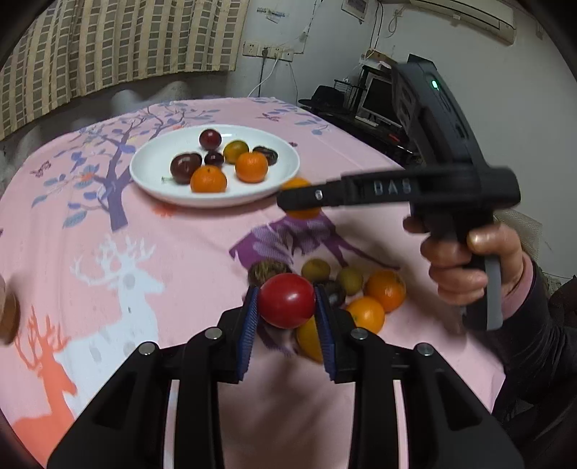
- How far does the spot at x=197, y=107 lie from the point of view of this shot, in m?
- ~0.544 m
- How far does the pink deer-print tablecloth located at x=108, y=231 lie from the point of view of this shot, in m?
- ~0.196 m
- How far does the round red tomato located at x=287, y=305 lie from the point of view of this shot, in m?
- ~0.110 m
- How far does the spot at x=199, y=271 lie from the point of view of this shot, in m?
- ~0.192 m
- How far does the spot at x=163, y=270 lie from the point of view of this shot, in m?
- ~0.183 m
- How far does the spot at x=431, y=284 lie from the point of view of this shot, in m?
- ~0.230 m
